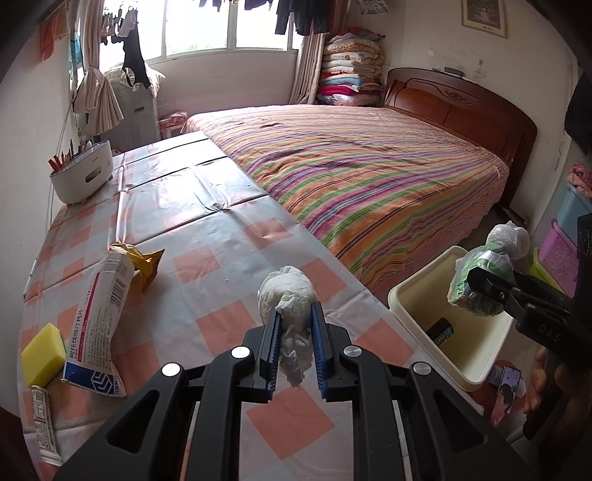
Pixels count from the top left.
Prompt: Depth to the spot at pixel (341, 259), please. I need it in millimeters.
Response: Depth: 337mm.

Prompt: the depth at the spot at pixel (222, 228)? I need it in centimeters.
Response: Its depth is about 33.8cm.

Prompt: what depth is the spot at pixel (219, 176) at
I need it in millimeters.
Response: It's 470mm away.

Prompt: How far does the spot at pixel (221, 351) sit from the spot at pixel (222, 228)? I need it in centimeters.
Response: ~19.7cm

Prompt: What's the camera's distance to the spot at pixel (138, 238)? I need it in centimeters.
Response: I'd estimate 31.1cm.

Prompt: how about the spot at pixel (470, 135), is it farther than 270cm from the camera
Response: No.

